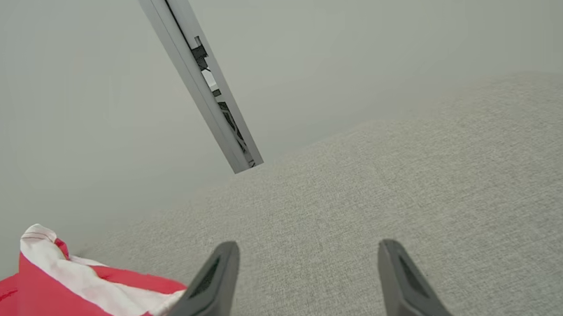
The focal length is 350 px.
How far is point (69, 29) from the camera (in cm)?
53.7
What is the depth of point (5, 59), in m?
0.545
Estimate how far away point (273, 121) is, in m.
0.655
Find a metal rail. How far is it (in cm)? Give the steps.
Location: (184, 59)
Edge pixels: (170, 59), (207, 41)
Size in pixels = sqrt((207 - 170)**2 + (59 - 41)**2) = 41 px
Actual size ~ 6.8 cm
Depth = focal length * actual size / size in pixels = 350 * 6.8 / 41 = 58.0 cm
